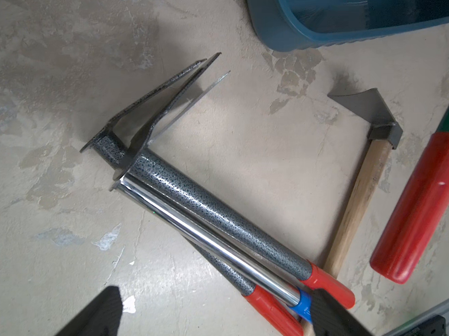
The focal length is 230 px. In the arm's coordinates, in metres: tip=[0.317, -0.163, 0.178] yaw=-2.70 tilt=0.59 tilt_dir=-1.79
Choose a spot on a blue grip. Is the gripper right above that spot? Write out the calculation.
Blue grip: at (302, 309)
Spot straight below the gripper: (162, 220)
Error right in the image ~ 0.153 m
Error up in the image ~ -0.103 m
Image right, in the arm's axes = (cos(yaw), sin(yaw)) = (cos(-2.70), sin(-2.70)) = (-0.904, -0.427)
Image up, in the arm's axes = (-sin(yaw), cos(yaw)) = (0.427, -0.904)
Move = error right * image right + error up * image up = 0.153 * (-0.904, -0.427) + (-0.103) * (0.427, -0.904) = (-0.182, 0.028) m
Goal = tip + move = (0.317, -0.163) + (-0.182, 0.028) = (0.135, -0.135) m
Length of the move = sqrt((-0.182)**2 + 0.028**2) = 0.184 m
Lined up (within 0.02 m)? 0.184 >= 0.02, so no
